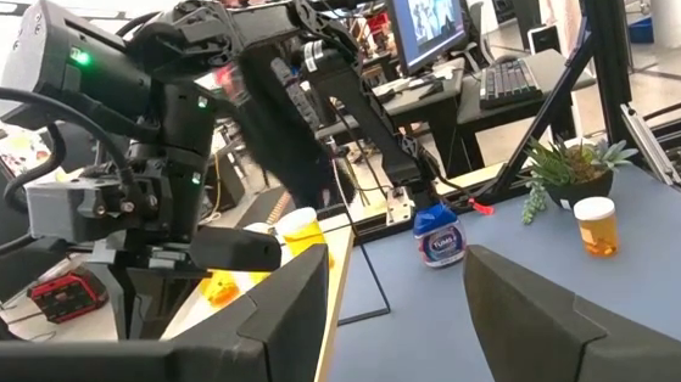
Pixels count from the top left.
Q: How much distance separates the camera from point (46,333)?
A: 325.8 centimetres or so.
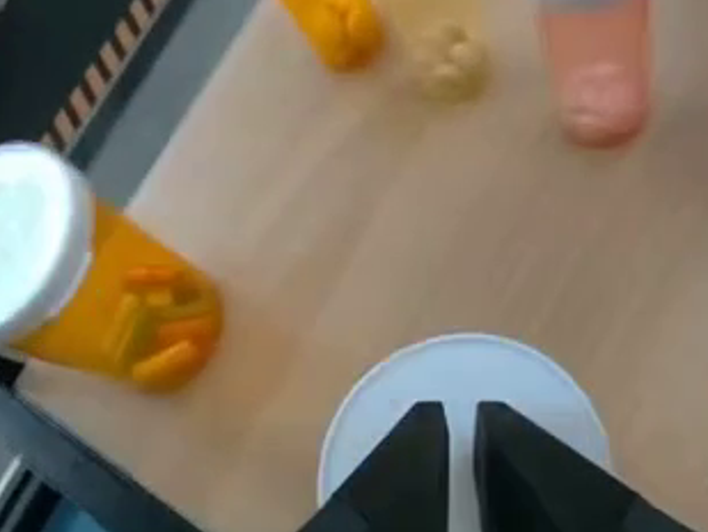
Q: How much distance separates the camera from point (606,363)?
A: 17.1 centimetres or so.
